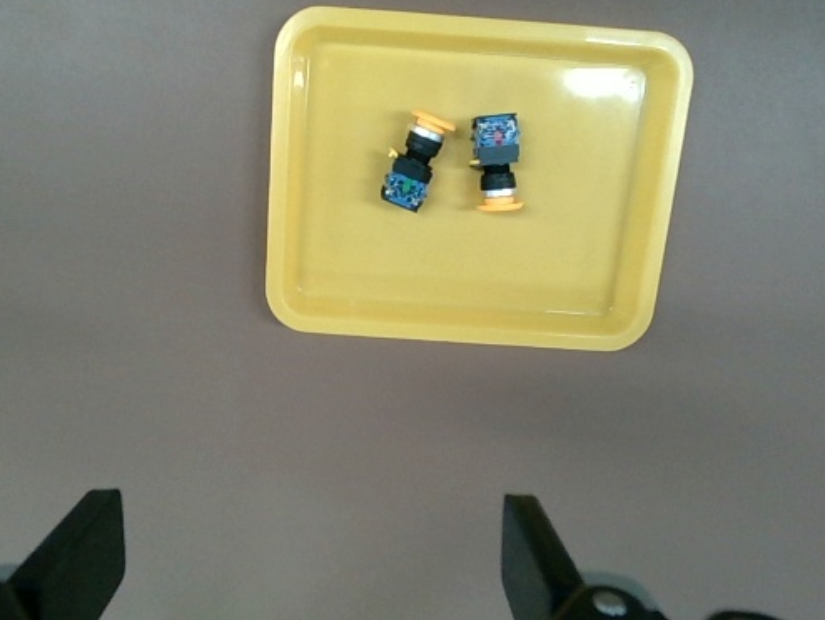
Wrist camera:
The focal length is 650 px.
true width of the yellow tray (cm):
33.3
